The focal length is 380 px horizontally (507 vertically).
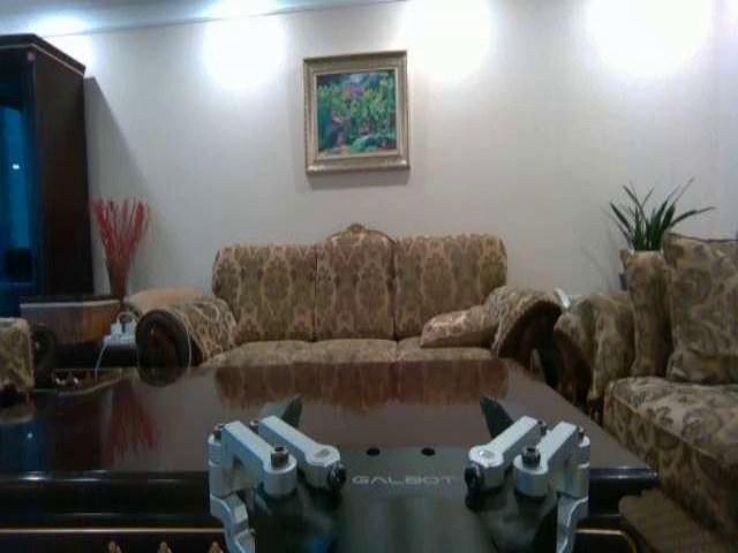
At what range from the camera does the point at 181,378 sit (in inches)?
55.82

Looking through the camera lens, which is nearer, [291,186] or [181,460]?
[181,460]

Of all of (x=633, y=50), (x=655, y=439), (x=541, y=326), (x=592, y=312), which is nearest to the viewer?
(x=655, y=439)

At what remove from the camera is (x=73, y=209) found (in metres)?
2.824

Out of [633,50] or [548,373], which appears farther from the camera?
[633,50]

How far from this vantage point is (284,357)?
1998 millimetres

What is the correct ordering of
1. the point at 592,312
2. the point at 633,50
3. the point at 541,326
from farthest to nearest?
1. the point at 633,50
2. the point at 541,326
3. the point at 592,312

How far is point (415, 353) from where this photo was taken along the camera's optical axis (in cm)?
194.2

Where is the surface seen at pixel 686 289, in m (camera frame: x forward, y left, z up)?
(1.322, -1.117, -0.021)

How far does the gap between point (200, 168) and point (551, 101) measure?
2.676 meters

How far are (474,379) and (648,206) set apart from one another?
2.267m

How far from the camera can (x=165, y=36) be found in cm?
290.5

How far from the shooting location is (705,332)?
127.4cm

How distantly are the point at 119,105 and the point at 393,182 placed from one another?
221.4 centimetres

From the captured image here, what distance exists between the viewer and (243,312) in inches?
99.98

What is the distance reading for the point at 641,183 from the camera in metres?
2.685

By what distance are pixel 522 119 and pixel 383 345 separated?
65.10 inches

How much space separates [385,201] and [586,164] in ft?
4.825

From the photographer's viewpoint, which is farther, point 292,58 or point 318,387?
point 292,58

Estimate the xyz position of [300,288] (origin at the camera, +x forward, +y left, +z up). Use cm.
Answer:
(255.2, 48.8, -3.3)

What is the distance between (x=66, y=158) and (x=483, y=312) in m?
3.090

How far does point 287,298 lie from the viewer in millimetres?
2539

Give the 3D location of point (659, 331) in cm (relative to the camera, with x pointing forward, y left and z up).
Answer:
(140.6, -108.4, -14.0)
